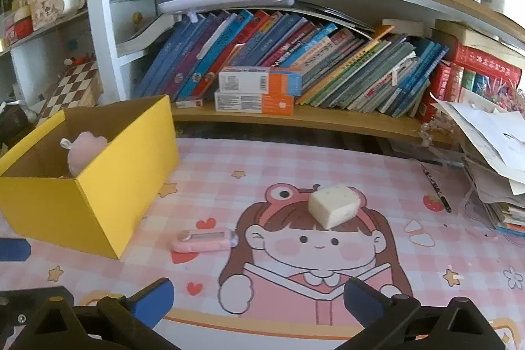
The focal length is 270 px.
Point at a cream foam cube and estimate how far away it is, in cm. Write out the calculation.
Location: (332, 207)
Edges: (312, 215), (356, 193)
Size in pixels = sqrt((356 - 312)^2 + (215 - 193)^2) = 49 px
Actual size ≈ 6.1 cm
Depth = focal length * actual size / size in pixels = 270 * 6.1 / 49 = 33.6 cm
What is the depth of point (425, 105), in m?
0.449
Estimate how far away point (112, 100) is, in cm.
45.5
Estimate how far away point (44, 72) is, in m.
0.564
